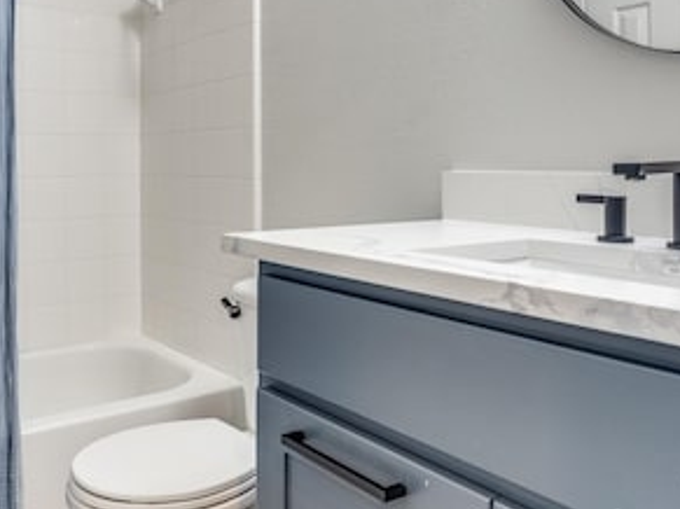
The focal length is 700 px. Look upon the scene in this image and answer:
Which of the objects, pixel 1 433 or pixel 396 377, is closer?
pixel 396 377

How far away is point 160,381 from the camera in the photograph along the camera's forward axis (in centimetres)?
234

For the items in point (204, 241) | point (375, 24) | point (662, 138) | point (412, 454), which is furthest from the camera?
point (204, 241)

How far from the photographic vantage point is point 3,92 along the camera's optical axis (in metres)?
1.61

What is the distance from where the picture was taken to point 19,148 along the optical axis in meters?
2.23

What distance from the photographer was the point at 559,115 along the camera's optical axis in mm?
1269

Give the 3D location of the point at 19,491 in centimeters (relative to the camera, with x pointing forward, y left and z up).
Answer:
(173, 81, -59)

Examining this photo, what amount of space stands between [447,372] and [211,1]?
163cm

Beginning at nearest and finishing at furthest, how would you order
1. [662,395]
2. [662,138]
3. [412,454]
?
[662,395] → [412,454] → [662,138]

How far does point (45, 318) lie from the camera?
93.2 inches

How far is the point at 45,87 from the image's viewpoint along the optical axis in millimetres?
2267

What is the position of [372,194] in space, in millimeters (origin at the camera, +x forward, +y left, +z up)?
(1629, -66, 143)

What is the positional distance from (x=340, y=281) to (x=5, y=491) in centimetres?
126

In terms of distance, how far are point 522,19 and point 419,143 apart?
32 cm

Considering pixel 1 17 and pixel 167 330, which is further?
pixel 167 330

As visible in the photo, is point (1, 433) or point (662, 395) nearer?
point (662, 395)

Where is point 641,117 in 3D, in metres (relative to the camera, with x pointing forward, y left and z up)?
(1.17, -0.46, 0.22)

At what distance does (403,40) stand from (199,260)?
106 cm

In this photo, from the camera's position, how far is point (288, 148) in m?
1.86

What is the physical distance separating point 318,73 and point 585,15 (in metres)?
0.70

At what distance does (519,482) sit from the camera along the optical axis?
75 centimetres

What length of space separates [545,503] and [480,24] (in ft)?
3.04

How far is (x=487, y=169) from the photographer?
138cm
